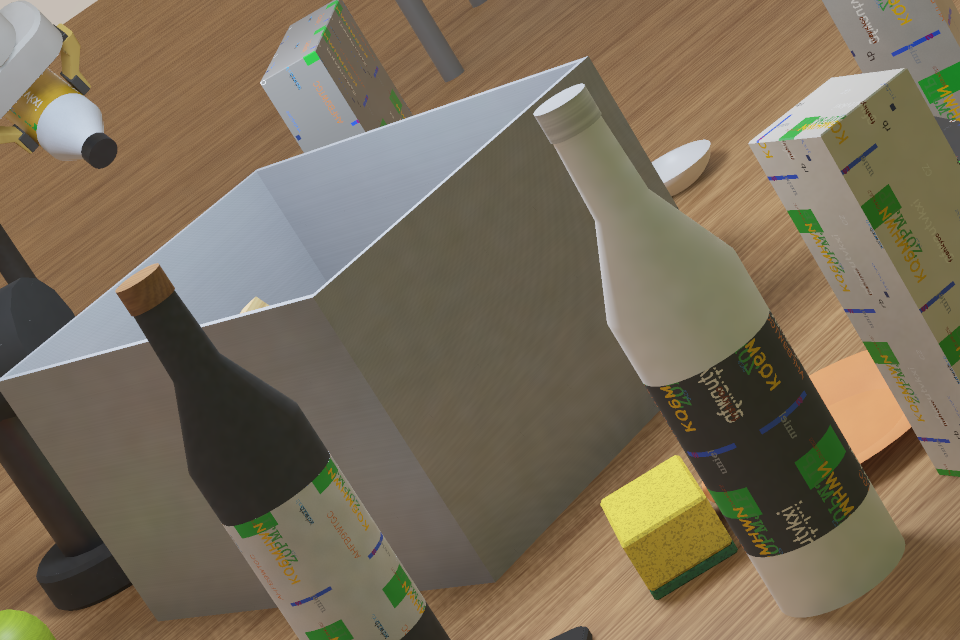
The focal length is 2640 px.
[INFO] measured distance the bottle @ column 726, row 380 to the sponge @ column 667, row 527: 0.19 meters
[INFO] the spot at column 947, row 236 → the spot at column 70, row 559 length: 0.98 meters
[INFO] viewer distance to the bottle @ column 726, row 380: 1.34 meters
[INFO] camera-to-sponge @ column 667, row 527 distance: 1.50 meters
[INFO] distance from camera to the spot at column 900, row 350: 1.40 meters
[INFO] deeper object, the spot at column 765, row 399 vs the spot at column 17, row 523: The spot at column 17, row 523
[INFO] lens-to-spot at column 582, row 334 distance: 1.75 meters
